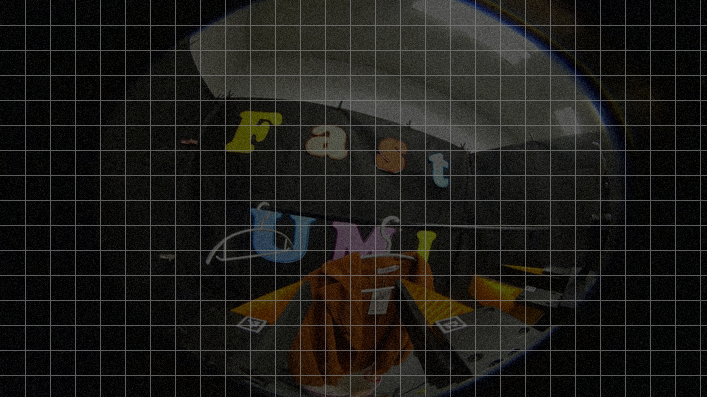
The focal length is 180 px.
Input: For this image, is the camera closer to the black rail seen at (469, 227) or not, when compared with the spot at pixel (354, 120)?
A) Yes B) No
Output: A)
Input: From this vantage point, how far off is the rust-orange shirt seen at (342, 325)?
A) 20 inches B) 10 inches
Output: B)
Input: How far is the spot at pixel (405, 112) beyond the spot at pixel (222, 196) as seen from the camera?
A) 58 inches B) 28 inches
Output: B)
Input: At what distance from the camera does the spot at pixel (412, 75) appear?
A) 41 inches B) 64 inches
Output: B)
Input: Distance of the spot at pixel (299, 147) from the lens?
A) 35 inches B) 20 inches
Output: A)
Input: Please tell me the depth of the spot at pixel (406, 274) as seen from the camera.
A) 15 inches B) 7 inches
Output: A)
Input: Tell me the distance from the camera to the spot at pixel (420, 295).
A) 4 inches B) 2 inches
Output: A)
